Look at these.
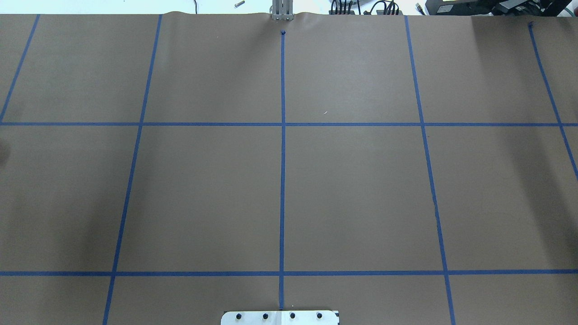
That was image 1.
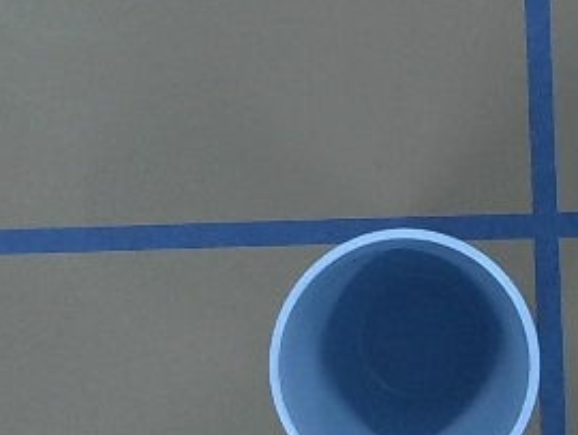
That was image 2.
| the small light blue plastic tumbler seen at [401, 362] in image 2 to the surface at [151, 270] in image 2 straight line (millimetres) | 109 |
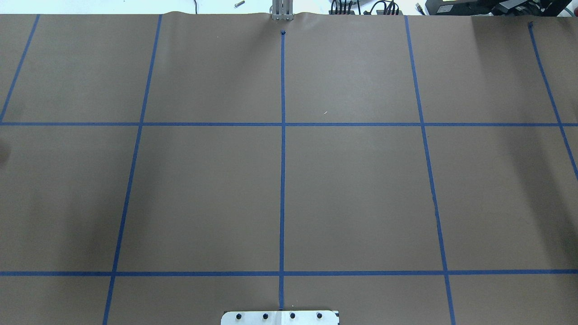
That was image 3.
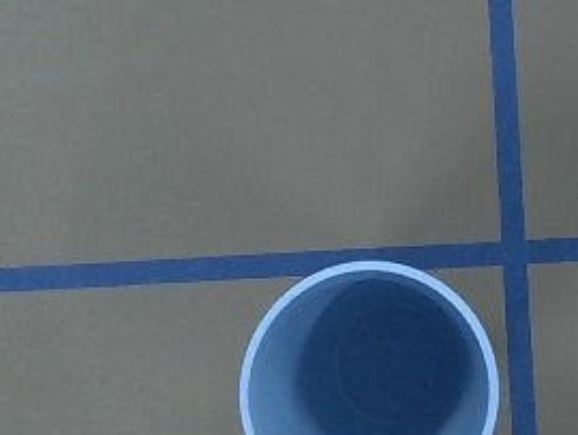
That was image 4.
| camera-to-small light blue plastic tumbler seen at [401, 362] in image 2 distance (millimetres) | 398 |
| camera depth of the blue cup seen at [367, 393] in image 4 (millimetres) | 412 |
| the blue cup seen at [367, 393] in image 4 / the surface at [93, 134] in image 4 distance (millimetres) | 161 |
